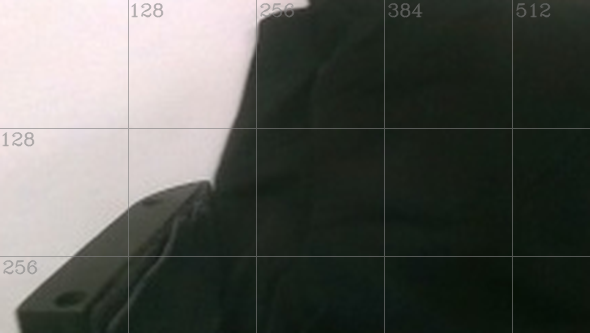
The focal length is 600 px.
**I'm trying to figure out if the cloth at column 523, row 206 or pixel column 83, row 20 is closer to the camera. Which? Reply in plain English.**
The closer one is the cloth at column 523, row 206.

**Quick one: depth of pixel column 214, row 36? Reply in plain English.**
Roughly 0.245 meters from the viewpoint.

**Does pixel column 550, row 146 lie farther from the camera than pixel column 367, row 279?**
Yes.

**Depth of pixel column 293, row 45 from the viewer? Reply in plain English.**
I'd say 0.234 meters.

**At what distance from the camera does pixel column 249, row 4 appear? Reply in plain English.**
It's roughly 0.257 meters from the lens.

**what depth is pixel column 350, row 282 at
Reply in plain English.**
It's 0.165 meters away.

